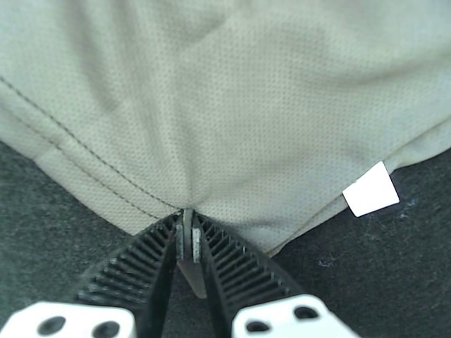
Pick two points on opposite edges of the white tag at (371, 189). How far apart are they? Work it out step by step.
Real size ≈ 1.8 cm
Edges: (346, 201), (391, 181)
Size in pixels = √((391 − 346)² + (201 − 181)²) = 49 px
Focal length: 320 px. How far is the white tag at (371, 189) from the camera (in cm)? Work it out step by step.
Depth = focal length × real size ÷ size in pixels = 320 × 1.8 ÷ 49 = 11.8 cm
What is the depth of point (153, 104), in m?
0.114
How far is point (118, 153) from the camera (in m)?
0.117
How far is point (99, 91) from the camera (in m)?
0.114
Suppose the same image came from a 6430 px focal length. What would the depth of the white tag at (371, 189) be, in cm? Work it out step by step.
Depth = focal length × real size ÷ size in pixels = 6430 × 1.8 ÷ 49 = 236.2 cm
